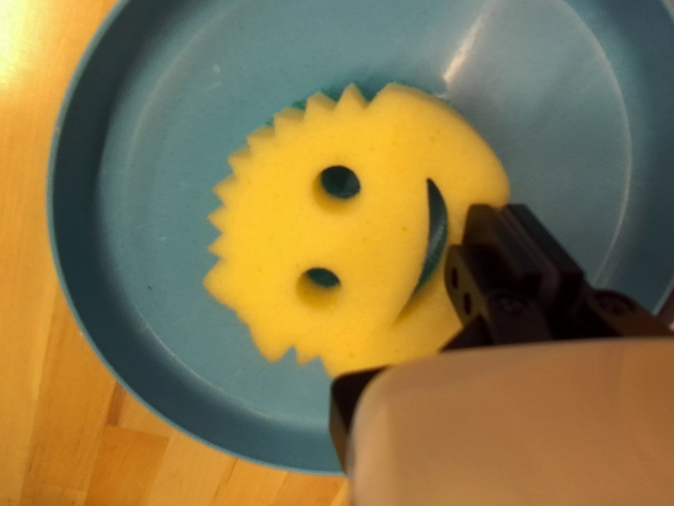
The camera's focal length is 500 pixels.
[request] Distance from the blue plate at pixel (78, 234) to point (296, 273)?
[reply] 4 inches.
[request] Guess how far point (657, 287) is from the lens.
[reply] 9 inches.
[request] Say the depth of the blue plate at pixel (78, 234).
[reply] 7 inches.
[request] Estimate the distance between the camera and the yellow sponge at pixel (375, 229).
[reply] 6 inches.
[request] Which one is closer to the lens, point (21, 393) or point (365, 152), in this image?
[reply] Point (365, 152).
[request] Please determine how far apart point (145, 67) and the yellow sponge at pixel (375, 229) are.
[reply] 4 inches.
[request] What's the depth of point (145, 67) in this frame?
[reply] 7 inches.
